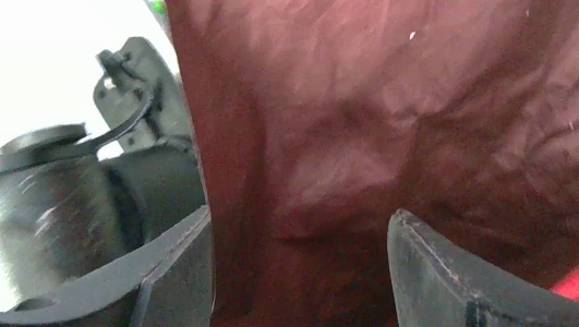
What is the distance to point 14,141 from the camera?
205 mm

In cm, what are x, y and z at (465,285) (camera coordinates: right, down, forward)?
(3.1, 2.2, 8.2)

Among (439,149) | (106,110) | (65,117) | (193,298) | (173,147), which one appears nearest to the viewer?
(193,298)

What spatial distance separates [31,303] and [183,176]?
0.20 m

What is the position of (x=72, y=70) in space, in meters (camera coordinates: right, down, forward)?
(-0.167, -0.072, 0.370)

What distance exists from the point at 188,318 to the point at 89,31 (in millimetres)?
299

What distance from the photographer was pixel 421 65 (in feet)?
0.66

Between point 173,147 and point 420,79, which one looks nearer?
point 420,79

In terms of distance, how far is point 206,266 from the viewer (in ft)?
0.42

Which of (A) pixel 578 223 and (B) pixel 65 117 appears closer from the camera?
(A) pixel 578 223

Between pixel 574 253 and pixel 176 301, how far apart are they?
0.582 feet

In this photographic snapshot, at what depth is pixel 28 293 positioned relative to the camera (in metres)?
0.19

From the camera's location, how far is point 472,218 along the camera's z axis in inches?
8.87

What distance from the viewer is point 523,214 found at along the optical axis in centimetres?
21.5

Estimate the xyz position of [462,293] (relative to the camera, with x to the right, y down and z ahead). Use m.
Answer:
(0.030, 0.022, 0.079)

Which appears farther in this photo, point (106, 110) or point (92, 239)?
point (106, 110)

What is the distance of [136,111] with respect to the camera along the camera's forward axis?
31.8 cm

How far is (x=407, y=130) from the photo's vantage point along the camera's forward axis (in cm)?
21.0

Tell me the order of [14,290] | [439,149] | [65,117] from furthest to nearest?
[65,117]
[439,149]
[14,290]

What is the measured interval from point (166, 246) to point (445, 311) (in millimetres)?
61

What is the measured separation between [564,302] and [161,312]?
7.0cm

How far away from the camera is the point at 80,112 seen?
375 mm

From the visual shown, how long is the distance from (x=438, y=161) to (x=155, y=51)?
0.643 ft
